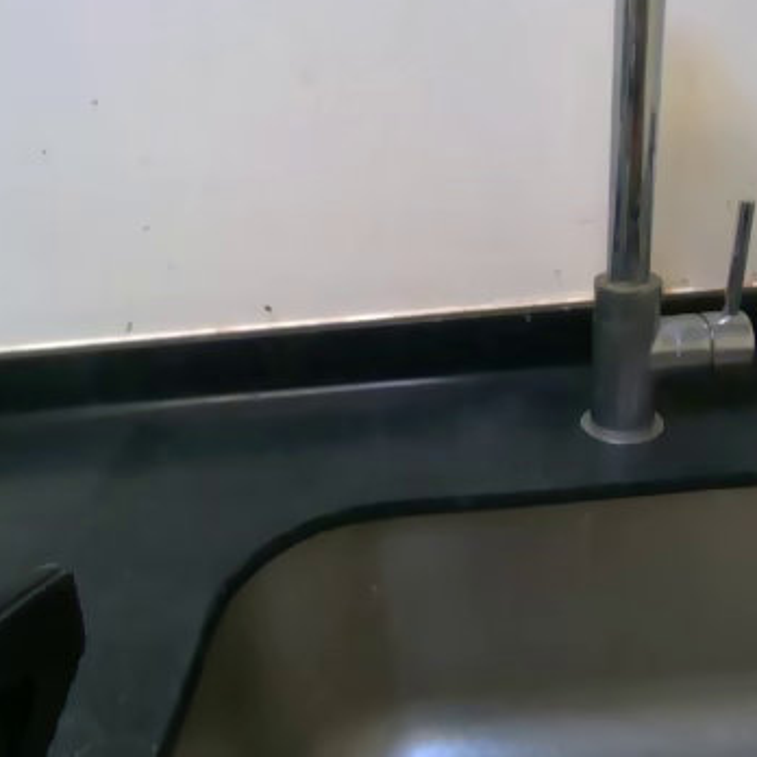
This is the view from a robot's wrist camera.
Q: How far to the left or right of where the gripper is pointing is the faucet at pixel 649,342?
A. 11.8 cm to the left B. 11.8 cm to the right
A: B. 11.8 cm to the right
Q: What's the depth of the faucet at pixel 649,342 in this frame?
A. 68.5 cm B. 39.5 cm
A: B. 39.5 cm
